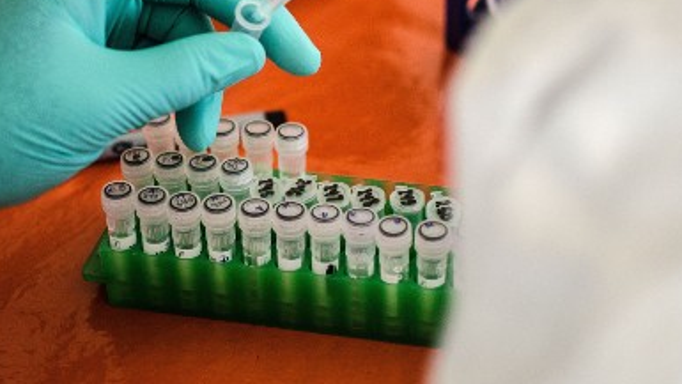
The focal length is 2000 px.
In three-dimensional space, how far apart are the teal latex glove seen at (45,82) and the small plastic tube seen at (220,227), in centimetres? About 9.8 cm, straight-line.
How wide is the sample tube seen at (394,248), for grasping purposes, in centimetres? That'd be about 1.3 cm.
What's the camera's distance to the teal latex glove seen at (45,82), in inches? Roughly 29.1 in from the viewpoint.
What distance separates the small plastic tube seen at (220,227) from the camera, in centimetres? It's roughly 78.6 cm from the lens.
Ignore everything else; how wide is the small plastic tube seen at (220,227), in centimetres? About 1.2 cm.
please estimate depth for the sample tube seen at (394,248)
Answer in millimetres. 766 mm.
